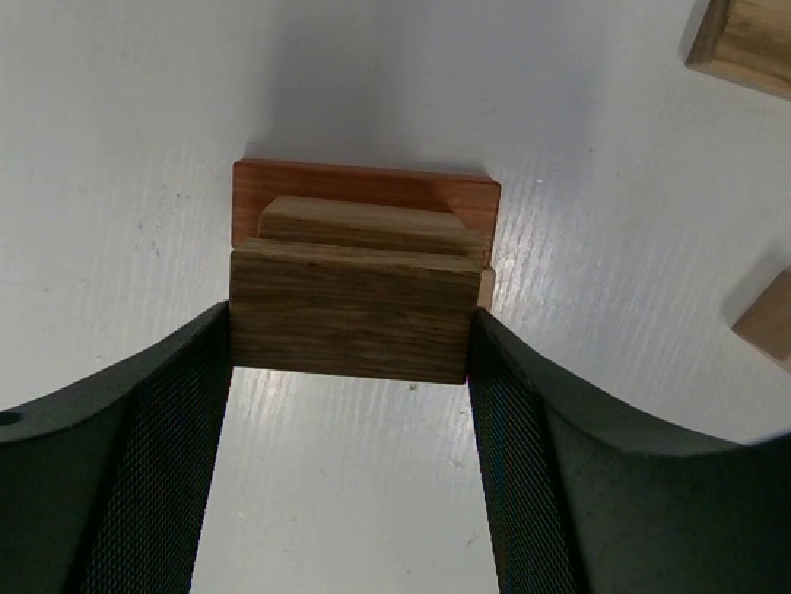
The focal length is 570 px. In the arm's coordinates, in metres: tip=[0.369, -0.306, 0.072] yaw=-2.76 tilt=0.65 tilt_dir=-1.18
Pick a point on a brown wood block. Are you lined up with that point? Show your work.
Brown wood block: at (769, 38)
Going straight down, the gripper lands at: (350, 315)
Gap right in the picture ≈ 0.130 m
Gap up in the picture ≈ 0.075 m
Picture right, in the arm's axes = (cos(yaw), sin(yaw)) = (cos(-2.76), sin(-2.76)) = (-0.928, -0.372)
Picture up, in the arm's axes = (-sin(yaw), cos(yaw)) = (0.372, -0.928)
Move = gap right × picture right + gap up × picture up = 0.130 × (-0.928, -0.372) + 0.075 × (0.372, -0.928) = (-0.093, -0.118) m
New position = tip + move = (0.369, -0.306) + (-0.093, -0.118) = (0.276, -0.424) m
Length of the move = √((-0.093)² + (-0.118)²) = 0.150 m
Lined up (within 0.02 m)? 0.150 ≥ 0.02, so no
